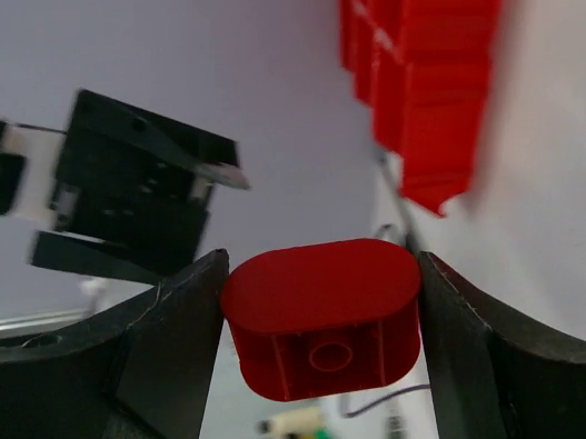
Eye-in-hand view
Query: Would the red rounded lego at 324,318 go between two walls 9 cm apart?
Result: Yes
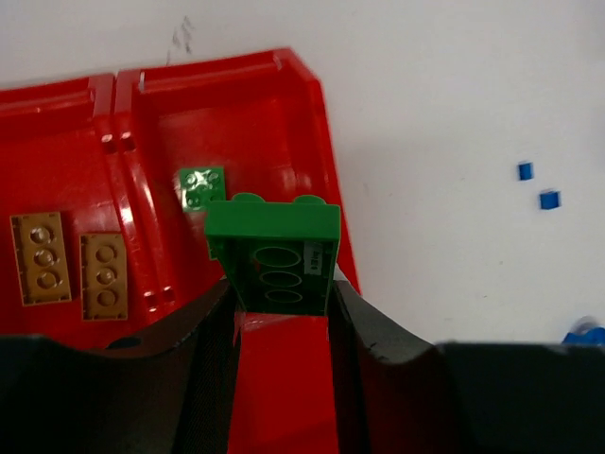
Query: Would the small green lego at 201,186 go between two walls 5 cm apart?
Result: Yes
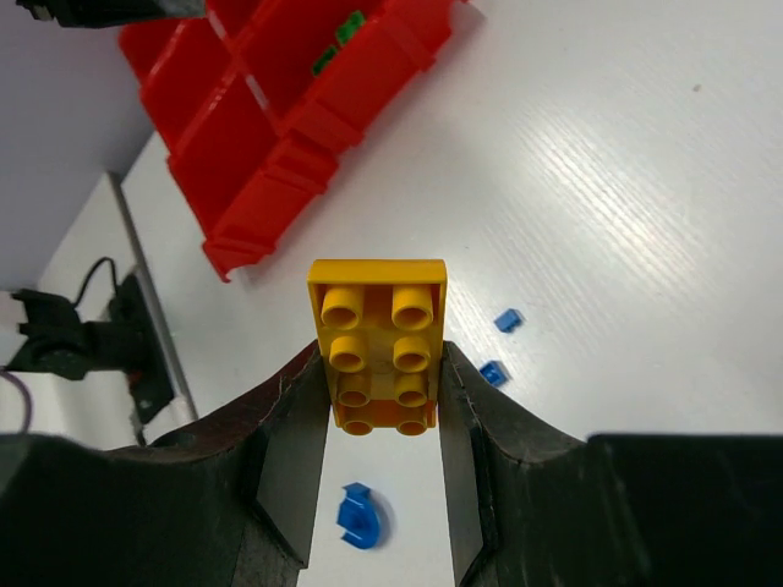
Query: Would the yellow studded lego at 377,336 go between two walls 6 cm apart?
Result: Yes
